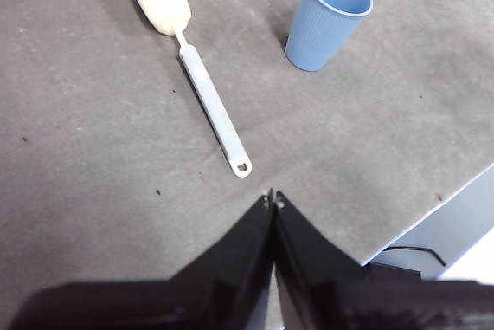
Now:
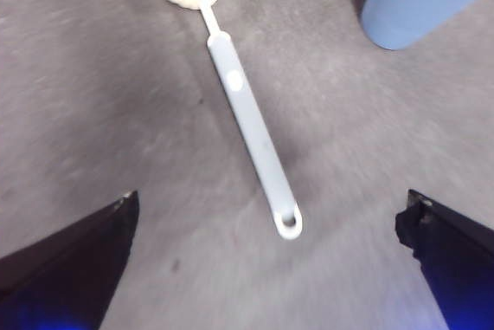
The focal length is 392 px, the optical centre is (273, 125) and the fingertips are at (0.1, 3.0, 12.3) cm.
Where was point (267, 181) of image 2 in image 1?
[225, 140]
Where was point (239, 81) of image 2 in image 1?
[203, 75]
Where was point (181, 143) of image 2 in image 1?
[159, 115]
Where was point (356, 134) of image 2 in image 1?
[287, 119]
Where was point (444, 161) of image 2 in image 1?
[347, 138]
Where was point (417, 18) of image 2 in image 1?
[321, 40]
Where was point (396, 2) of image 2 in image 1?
[307, 29]
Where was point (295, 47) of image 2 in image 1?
[240, 63]
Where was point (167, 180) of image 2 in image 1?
[149, 137]
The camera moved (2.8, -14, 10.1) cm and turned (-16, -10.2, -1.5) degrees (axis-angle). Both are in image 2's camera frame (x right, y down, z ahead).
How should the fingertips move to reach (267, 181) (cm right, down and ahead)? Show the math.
Same point in image 1: (225, 140)
Lens distortion: small
Corrected for the turn = (225, 140) rotated by (16, 10.2, 1.5) degrees = (296, 28)
Parallax in y = 28 - 181 = -153 px
Pixels from centre = 28 - 125 = -97 px
Depth = (focal length * move down - pixels from centre * move ahead) / parallax = (392 * (-14) - (-97) * 10.1) / (-153) = (-5488 - (-979.7)) / (-153) = -4508.3 / (-153) = 29.5 cm
Right of the camera = (x - centre x) * depth / focal length = (267 - 273) * 29.5 / 392 = -0.5 cm
Down from the camera = (y - centre y) * depth / focal length = (181 - 125) * 29.5 / 392 = 4.2 cm
Offset = (right, down, depth) - fingertips = (-0.5, 4.2, 29.5) - (0.1, 3.0, 12.3) = (-0.6, 1.2, 17.2) cm
Would the fingertips close on that exact spot? no
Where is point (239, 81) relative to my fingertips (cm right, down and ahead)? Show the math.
Same point in image 1: (203, 75)
Lens distortion: small
Corrected for the turn = (203, 75) rotated by (16, 10.2, 1.5) degrees = (274, -43)
Parallax in y = -43 - 81 = -124 px
Pixels from centre = -43 - 125 = -168 px
Depth = (focal length * move down - pixels from centre * move ahead) / parallax = (392 * (-14) - (-168) * 10.1) / (-124) = (-5488 - (-1696.8)) / (-124) = -3791.2 / (-124) = 30.6 cm
Right of the camera = (x - centre x) * depth / focal length = (239 - 273) * 30.6 / 392 = -2.7 cm
Down from the camera = (y - centre y) * depth / focal length = (81 - 125) * 30.6 / 392 = -3.4 cm
Offset = (right, down, depth) - fingertips = (-2.7, -3.4, 30.6) - (0.1, 3.0, 12.3) = (-2.8, -6.4, 18.3) cm
Would the fingertips close on that exact spot? no
